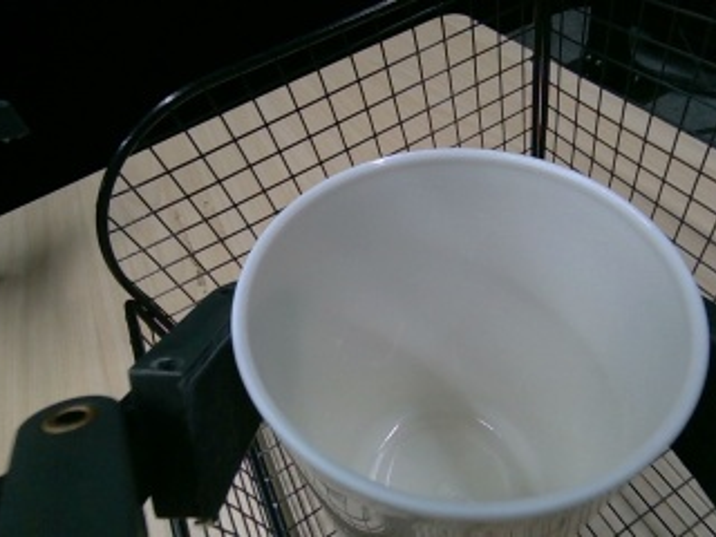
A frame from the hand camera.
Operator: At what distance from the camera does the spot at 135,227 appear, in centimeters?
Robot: Approximately 39.6cm
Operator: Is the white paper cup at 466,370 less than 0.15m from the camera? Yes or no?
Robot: Yes
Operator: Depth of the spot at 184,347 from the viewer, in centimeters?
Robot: Approximately 7.1cm
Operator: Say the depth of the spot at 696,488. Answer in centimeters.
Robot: Approximately 19.1cm
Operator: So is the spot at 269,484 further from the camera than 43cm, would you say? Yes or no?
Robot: No
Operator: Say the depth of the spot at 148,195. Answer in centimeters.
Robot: Approximately 41.8cm
